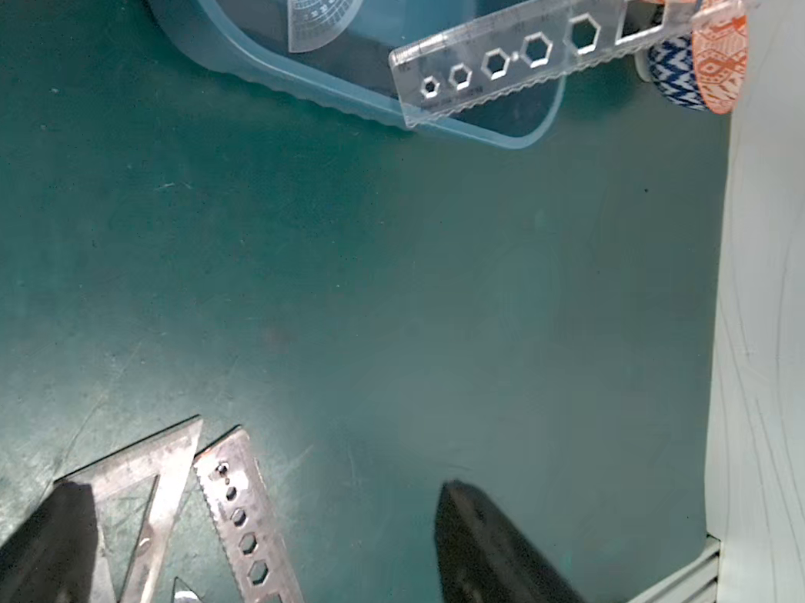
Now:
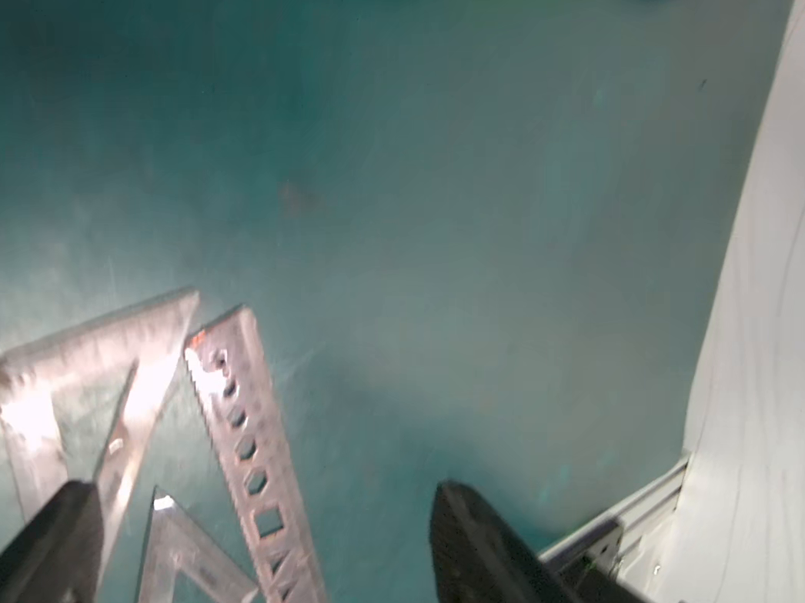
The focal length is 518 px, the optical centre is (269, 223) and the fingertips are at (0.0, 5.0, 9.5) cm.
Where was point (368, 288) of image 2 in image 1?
[344, 401]
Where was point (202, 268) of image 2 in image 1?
[206, 400]
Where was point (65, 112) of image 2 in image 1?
[106, 300]
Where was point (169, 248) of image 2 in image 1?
[181, 388]
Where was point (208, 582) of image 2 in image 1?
out of view
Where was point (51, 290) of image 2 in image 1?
[98, 426]
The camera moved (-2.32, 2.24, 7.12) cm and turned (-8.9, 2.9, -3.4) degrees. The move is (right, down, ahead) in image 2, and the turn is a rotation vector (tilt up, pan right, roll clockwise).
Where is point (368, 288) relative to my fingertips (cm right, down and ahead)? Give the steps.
Same point in image 1: (344, 401)
Lens distortion: small
Without the rotation = (344, 401) rotated by (8.9, -2.9, 3.4) degrees = (307, 317)
Disparity in x = 307 - 368 = -61 px
Pixels from centre = 307 - 269 = 38 px
Depth = (focal length * move right - pixels from centre * move ahead) / disparity = (518 * (-2.32) - 38 * 7.12) / (-61) = (-1201.76 - 270.56) / (-61) = -1472.32 / (-61) = 24.1 cm
Right of the camera ~ 4.6 cm
Down from the camera ~ 2.8 cm
From the fingertips = (right, down, depth) - fingertips = (4.6, 2.8, 24.1) - (0.0, 5.0, 9.5) = (4.6, -2.2, 14.6) cm
Between the fingers? no
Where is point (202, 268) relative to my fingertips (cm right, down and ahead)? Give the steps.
Same point in image 1: (206, 400)
Lens distortion: small, but non-square pixels can throw off triangulation
Depth ~ 18.7 cm
Right of the camera = (x - centre x) * depth / focal length = (202 - 269) * 18.7 / 518 = -2.4 cm
Down from the camera = (y - centre y) * depth / focal length = (268 - 223) * 18.7 / 518 = 1.6 cm
From the fingertips = (right, down, depth) - fingertips = (-2.4, 1.6, 18.7) - (0.0, 5.0, 9.5) = (-2.4, -3.4, 9.2) cm
Between the fingers? no
